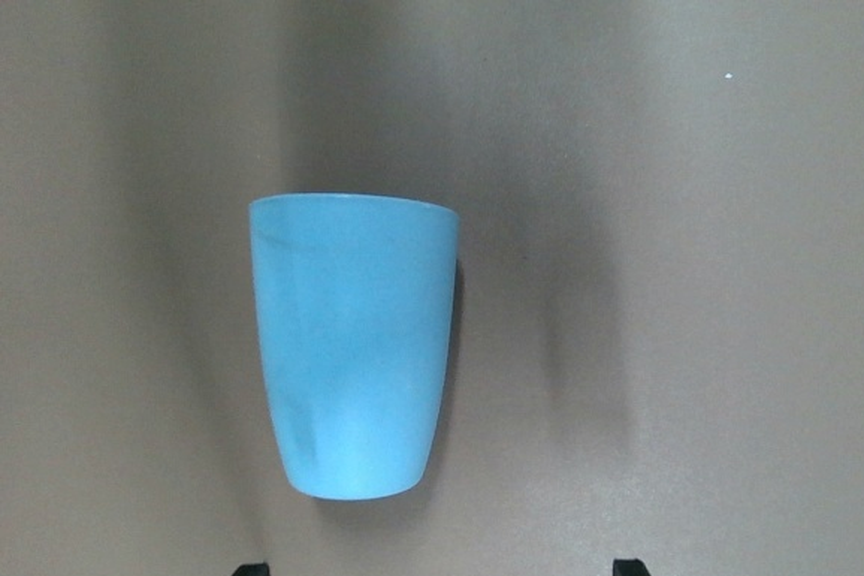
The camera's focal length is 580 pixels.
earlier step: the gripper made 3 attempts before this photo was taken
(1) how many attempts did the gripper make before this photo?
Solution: 3 attempts
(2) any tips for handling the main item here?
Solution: grip it gently across its sides so it doesn't roll
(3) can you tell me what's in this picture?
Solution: a plain blue cup is lying on a grey-brown surface, with two dark gripper tips just showing at the bottom edge.
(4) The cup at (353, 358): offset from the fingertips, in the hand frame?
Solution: Left 33 mm, then up 56 mm, then forward 41 mm
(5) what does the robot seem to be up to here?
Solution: probably picking up the blue cup
